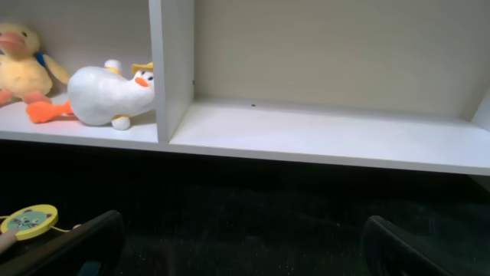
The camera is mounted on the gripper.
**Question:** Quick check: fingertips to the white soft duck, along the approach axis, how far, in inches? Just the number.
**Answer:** 9.6

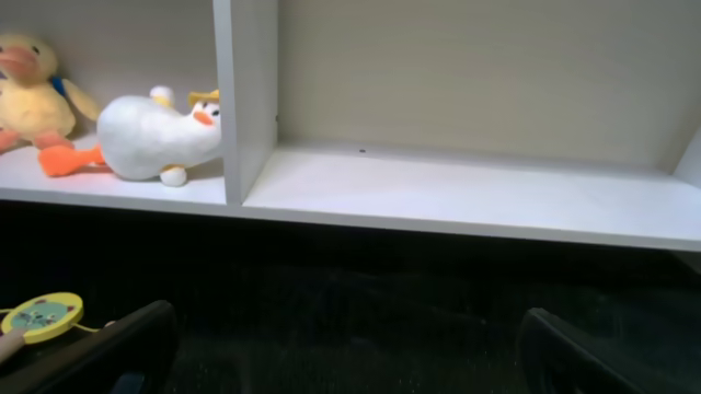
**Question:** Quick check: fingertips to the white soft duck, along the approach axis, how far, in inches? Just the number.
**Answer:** 9.6

